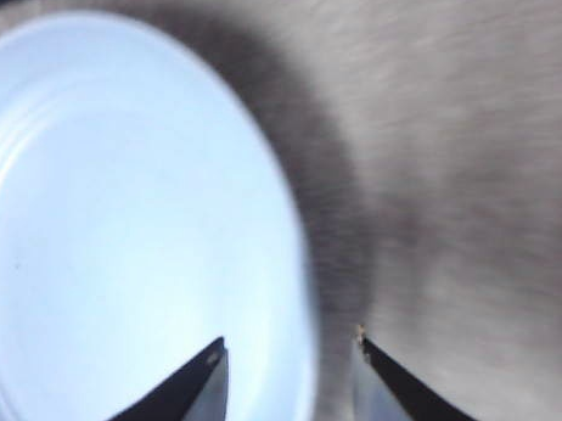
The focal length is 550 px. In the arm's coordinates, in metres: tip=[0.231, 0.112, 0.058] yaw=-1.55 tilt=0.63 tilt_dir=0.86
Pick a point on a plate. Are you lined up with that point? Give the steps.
Plate: at (99, 219)
Where the gripper would land, going straight down: (371, 348)
Offset right in the picture ≈ -0.105 m
Offset up in the picture ≈ 0.041 m
Picture right, in the arm's axes = (cos(yaw), sin(yaw)) = (cos(-1.55), sin(-1.55)) = (0.021, -1.000)
Picture up, in the arm's axes = (-sin(yaw), cos(yaw)) = (1.000, 0.021)
Move = offset right × picture right + offset up × picture up = -0.105 × (0.021, -1.000) + 0.041 × (1.000, 0.021) = (0.039, 0.106) m
Goal = tip + move = (0.231, 0.112) + (0.039, 0.106) = (0.270, 0.218) m
Length of the move = √(0.039² + 0.106²) = 0.113 m
Lined up (within 0.02 m)? 0.113 ≥ 0.02, so no
